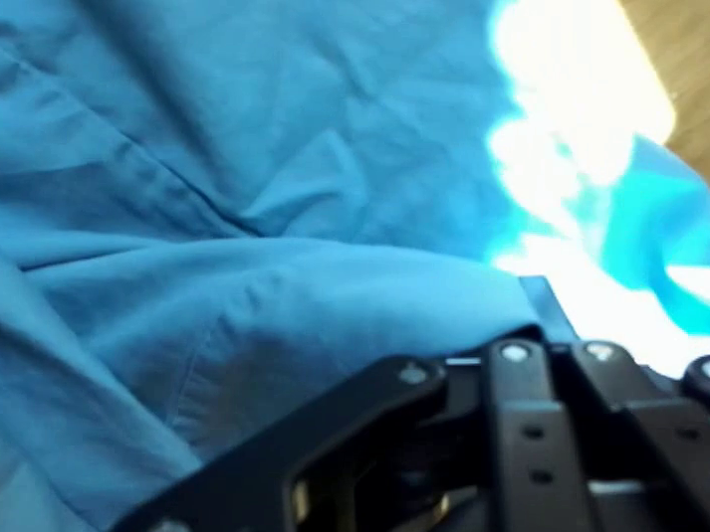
Input: From this vantage point, how far off is the spot at (x=575, y=70)?
Output: 18.7 cm
Input: The spot at (x=51, y=207) — depth?
Output: 18.3 cm
Input: What's the as-the-crow-flies distance from the spot at (x=212, y=344) to the spot at (x=534, y=392)?
Output: 8.4 cm
